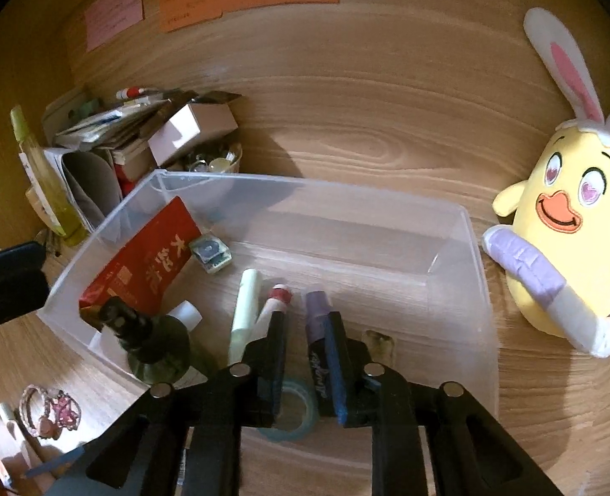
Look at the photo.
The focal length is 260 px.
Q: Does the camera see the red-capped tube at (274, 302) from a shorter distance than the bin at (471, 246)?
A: No.
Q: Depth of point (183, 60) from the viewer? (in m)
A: 0.222 m.
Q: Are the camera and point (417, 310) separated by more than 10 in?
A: No.
